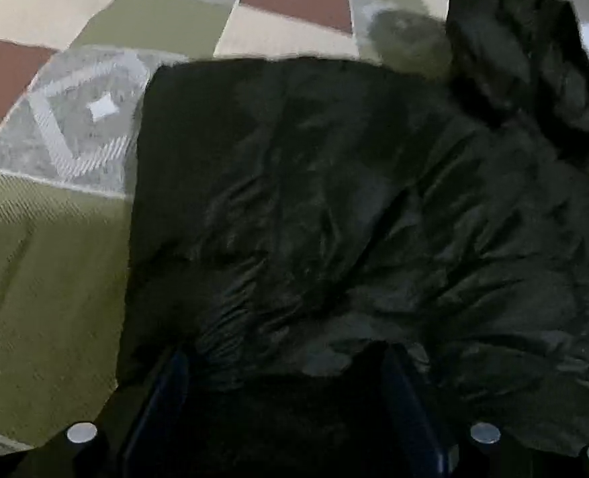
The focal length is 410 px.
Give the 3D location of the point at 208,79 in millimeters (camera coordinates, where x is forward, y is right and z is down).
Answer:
(177, -39, -73)

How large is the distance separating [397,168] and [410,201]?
0.019 meters

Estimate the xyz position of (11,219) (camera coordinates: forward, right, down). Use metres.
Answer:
(0.139, -0.114, -0.009)

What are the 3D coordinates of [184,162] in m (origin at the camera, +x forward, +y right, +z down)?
(0.150, -0.041, -0.029)

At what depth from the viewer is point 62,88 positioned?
0.188m

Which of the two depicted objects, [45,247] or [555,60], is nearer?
[45,247]

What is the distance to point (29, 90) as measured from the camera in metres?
0.182

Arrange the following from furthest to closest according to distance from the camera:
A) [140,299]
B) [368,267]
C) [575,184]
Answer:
1. [575,184]
2. [368,267]
3. [140,299]

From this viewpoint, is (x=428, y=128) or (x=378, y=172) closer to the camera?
(x=378, y=172)

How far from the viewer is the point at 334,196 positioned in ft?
0.507

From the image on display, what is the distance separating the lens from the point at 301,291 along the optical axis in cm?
13.3

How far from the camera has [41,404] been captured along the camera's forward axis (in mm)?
105

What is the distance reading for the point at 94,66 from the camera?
205 millimetres

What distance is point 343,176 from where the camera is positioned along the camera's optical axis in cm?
16.1

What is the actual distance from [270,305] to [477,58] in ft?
0.695

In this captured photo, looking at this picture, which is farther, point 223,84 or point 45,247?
point 223,84

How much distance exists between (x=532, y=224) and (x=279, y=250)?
0.444 feet

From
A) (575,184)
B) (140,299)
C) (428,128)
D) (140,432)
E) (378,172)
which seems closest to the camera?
(140,432)

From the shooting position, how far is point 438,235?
0.162 metres

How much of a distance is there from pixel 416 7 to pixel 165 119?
35.7 cm

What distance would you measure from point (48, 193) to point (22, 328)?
0.200 ft

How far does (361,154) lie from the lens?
0.172 metres
